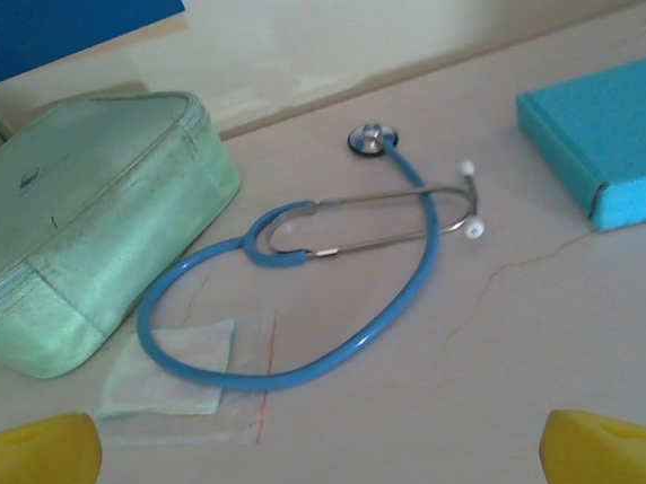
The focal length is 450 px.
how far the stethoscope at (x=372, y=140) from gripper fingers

346mm

